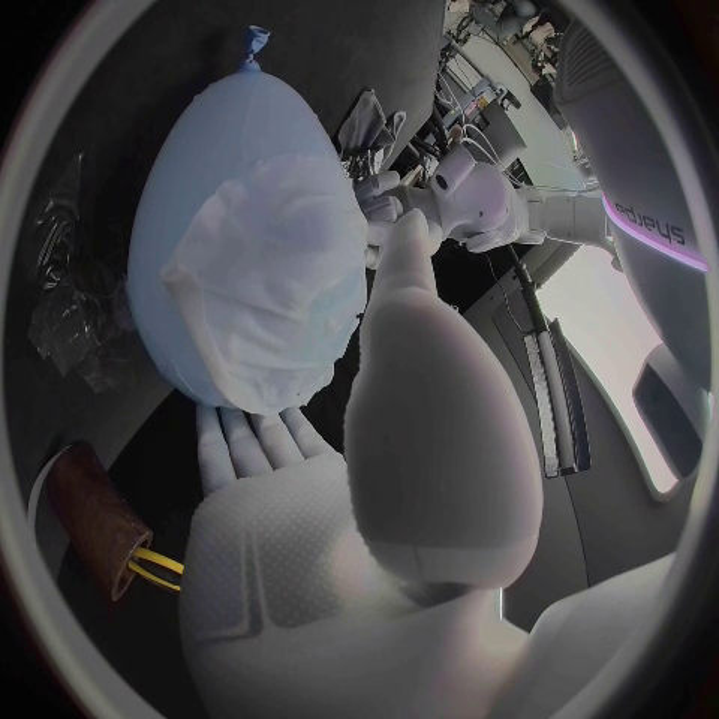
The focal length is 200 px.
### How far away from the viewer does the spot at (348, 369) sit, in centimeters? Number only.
103

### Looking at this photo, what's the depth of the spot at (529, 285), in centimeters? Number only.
50

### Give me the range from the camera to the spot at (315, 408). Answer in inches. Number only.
32

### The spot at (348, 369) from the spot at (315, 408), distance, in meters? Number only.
0.28

